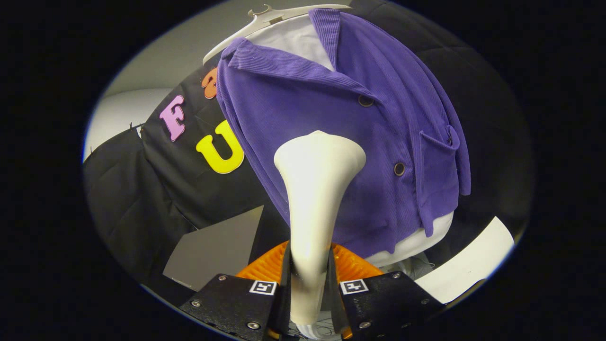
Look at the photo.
Q: How far is the purple corduroy jacket located at column 331, row 118 from the grey panel located at column 218, row 246 in cm? Number only.
A: 41.3
Q: The purple corduroy jacket located at column 331, row 118 — depth in cm? Number only.
A: 19.5
Q: what is distance of the spot at column 402, row 188 to the camera
Measure in cm. Number only.
A: 21.2
Q: How far does the cream garment steamer located at column 315, row 189 lie from the point of view of this shot in cm? Number only.
A: 12.2
Q: How far does the grey panel located at column 218, row 246 lie from the point of view of this shot in cm? Number only.
A: 31.2
Q: what depth is the spot at column 335, row 200 at
Measure in cm. Number only.
A: 12.7
Q: Distance of the spot at column 419, row 104 from the lens in cm? Number only.
A: 16.1
